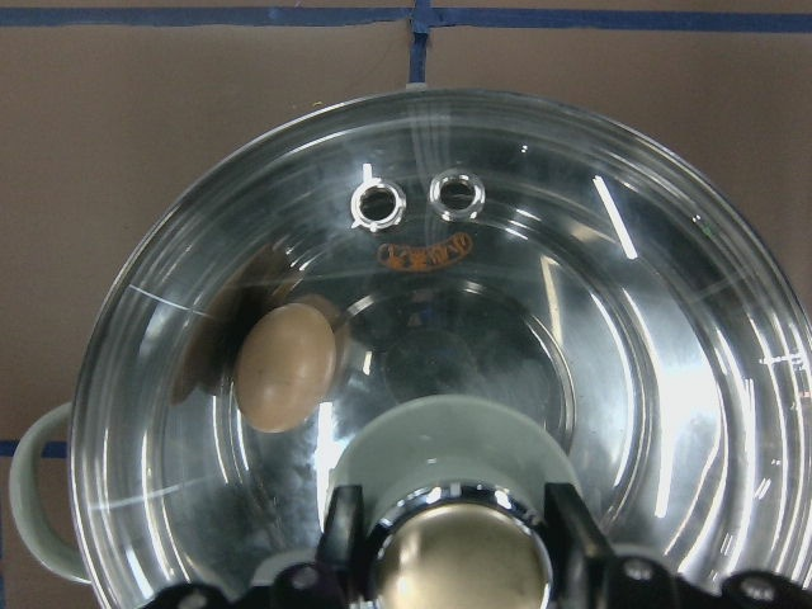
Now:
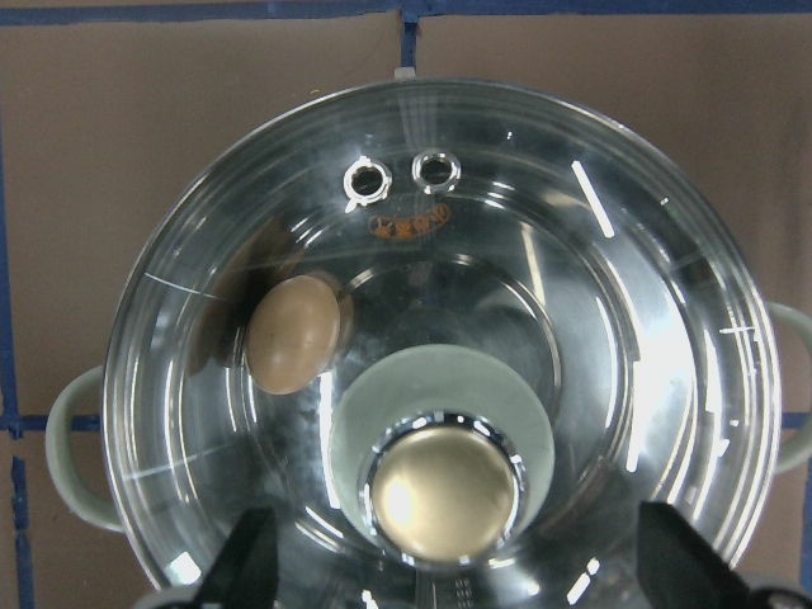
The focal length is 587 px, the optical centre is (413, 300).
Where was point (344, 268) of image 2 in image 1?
[343, 293]
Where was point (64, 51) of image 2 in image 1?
[50, 53]
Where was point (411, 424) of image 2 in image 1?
[425, 497]
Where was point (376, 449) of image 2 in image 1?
[385, 523]
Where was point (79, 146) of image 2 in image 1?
[63, 155]
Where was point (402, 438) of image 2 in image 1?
[415, 514]
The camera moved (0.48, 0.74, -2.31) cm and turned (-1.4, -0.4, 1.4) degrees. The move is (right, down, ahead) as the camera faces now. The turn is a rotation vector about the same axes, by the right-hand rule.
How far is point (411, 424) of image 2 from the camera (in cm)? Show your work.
Match in image 1: (425, 497)
Lens distortion: small
With the camera's turn undone = (425, 497) rotated by (1.4, 0.4, -1.4) degrees = (434, 481)
Shift in y = 481 - 424 = 57 px
Pixels from centre = 481 - 300 = 181 px
Depth = (focal length * move down - pixels from centre * move ahead) / shift = (587 * 0.74 - 181 * (-2.31)) / 57 = (434.38 - (-418.11)) / 57 = 852.49 / 57 = 15.0 cm
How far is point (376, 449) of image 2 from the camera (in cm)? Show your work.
Match in image 1: (385, 523)
Lens distortion: small
With the camera's turn undone = (385, 523) rotated by (1.4, 0.4, -1.4) degrees = (395, 507)
Shift in y = 507 - 449 = 58 px
Pixels from centre = 507 - 300 = 207 px
Depth = (focal length * move down - pixels from centre * move ahead) / shift = (587 * 0.74 - 207 * (-2.31)) / 58 = (434.38 - (-478.17)) / 58 = 912.55 / 58 = 15.7 cm
